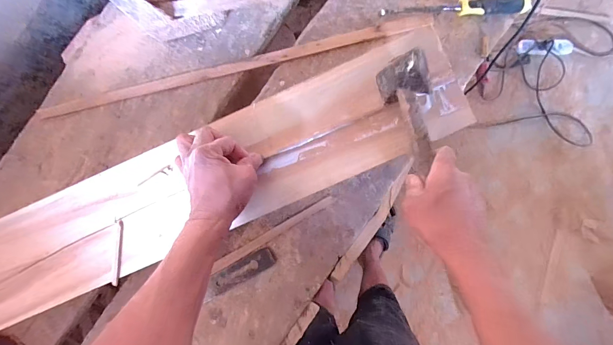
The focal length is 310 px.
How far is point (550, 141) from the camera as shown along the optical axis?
1220 millimetres

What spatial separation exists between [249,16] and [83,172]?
0.45 metres

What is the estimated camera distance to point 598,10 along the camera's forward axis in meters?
1.20

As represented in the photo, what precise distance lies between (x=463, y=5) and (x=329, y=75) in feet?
1.06

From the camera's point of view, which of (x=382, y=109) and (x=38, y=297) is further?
(x=38, y=297)

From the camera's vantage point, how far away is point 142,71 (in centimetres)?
61.0

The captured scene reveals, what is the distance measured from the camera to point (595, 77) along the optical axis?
120.2 centimetres

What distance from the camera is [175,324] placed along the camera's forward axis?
0.29 meters

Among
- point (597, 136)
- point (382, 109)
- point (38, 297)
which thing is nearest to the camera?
point (382, 109)

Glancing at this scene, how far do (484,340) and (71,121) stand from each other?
0.77m

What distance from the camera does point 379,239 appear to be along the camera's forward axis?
1183 millimetres

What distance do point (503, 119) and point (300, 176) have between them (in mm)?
1165

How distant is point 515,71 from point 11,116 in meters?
1.60

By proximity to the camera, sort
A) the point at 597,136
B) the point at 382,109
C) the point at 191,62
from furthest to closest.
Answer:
the point at 597,136
the point at 191,62
the point at 382,109

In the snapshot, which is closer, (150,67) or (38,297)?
(38,297)

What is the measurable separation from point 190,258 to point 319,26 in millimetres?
476

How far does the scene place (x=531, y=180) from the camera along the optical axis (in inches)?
48.09

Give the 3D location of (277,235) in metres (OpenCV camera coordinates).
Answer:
(-0.054, 0.120, 0.580)

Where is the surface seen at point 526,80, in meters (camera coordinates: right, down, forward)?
(0.865, -0.363, 1.207)

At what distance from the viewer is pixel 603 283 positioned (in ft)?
3.88

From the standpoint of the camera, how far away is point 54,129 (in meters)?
0.62

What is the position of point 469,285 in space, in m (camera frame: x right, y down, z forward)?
(0.165, 0.114, 0.309)

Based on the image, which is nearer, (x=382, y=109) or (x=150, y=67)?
(x=382, y=109)
